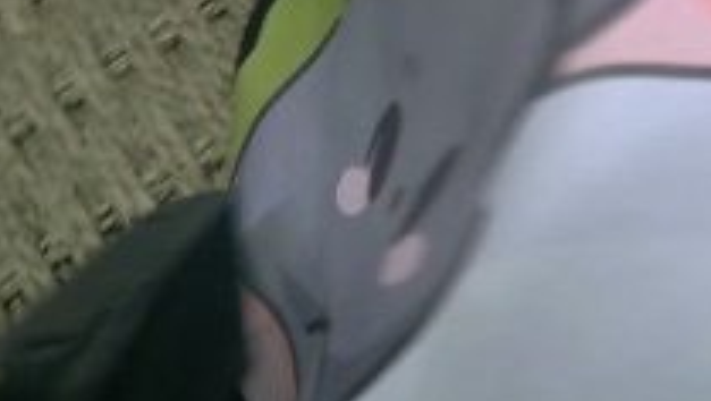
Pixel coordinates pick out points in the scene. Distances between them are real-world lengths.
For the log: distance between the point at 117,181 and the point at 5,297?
The distance is about 0.026 m.
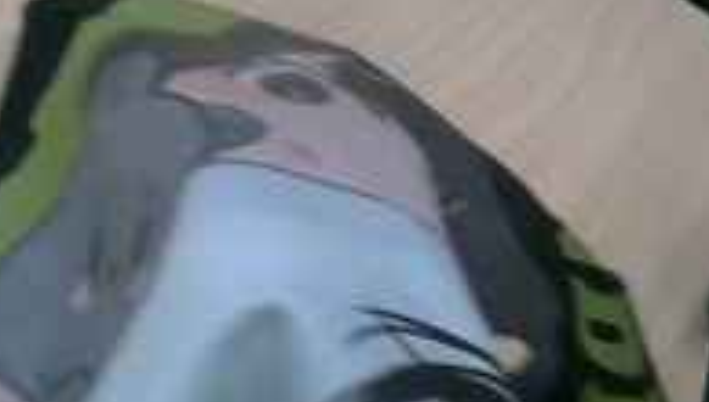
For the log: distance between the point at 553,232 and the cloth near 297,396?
The distance is about 0.128 m.
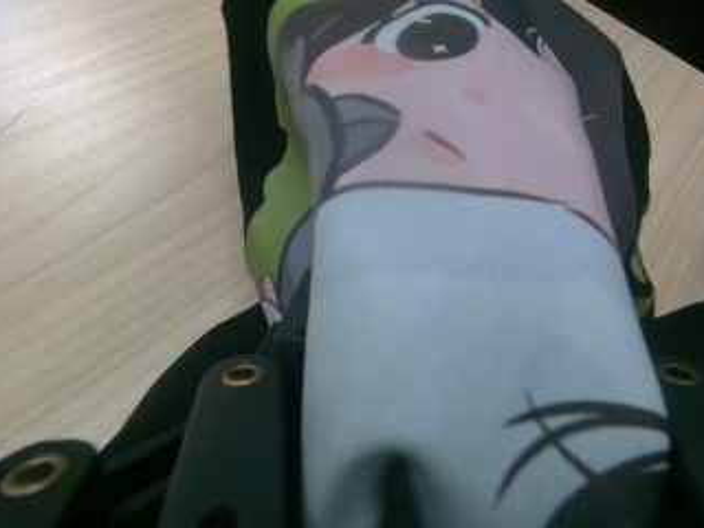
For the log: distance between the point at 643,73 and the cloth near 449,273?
The distance is about 0.266 m.
